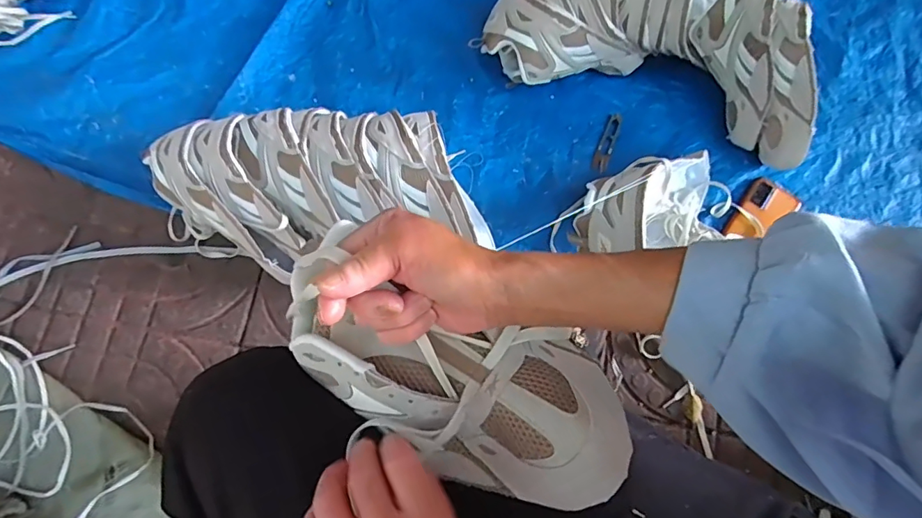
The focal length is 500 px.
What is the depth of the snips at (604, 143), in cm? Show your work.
Endpoints: (617, 113), (595, 171)
Actual span ≈ 9.6 cm
Span in pixels = √((617 - 595)² + (171 - 113)²) = 62 px
Distance = focal length · actual span / span in pixels = 500 · 9.6 / 62 = 77.4 cm
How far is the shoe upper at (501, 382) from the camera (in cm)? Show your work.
Endpoints: (288, 308), (627, 475)
Actual span ≈ 23.8 cm
Span in pixels = √((627 - 288)² + (475 - 308)²) = 378 px
Distance = focal length · actual span / span in pixels = 500 · 23.8 / 378 = 31.5 cm
